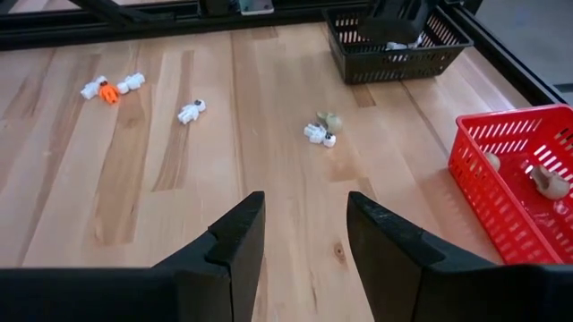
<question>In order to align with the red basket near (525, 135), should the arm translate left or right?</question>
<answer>right</answer>
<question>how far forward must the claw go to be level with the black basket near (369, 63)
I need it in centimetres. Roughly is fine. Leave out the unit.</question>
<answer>26</answer>
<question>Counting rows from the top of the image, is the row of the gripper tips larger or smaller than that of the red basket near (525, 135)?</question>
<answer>larger</answer>
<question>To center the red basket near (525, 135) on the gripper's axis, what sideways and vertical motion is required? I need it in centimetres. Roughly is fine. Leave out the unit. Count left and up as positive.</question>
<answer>[-22, -2]</answer>
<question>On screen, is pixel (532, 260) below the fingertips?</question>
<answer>yes</answer>
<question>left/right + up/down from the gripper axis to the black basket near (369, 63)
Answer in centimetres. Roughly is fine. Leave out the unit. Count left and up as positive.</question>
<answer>[-9, 4]</answer>
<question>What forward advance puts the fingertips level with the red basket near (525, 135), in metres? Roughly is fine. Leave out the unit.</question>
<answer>0.18</answer>
